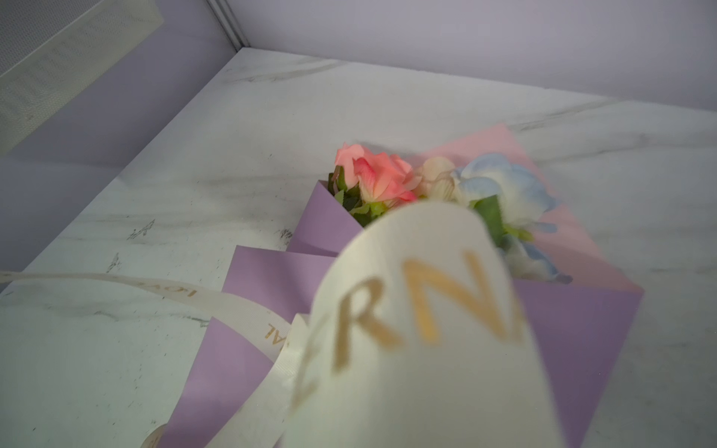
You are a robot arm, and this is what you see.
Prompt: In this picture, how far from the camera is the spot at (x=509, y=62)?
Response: ~33.2 cm

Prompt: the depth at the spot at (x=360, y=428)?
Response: ~6.2 cm

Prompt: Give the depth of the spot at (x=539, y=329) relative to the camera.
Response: ~15.9 cm

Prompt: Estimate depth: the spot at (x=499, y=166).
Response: ~20.4 cm

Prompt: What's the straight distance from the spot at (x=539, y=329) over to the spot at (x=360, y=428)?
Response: ~15.2 cm

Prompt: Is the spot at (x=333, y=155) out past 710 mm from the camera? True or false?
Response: false

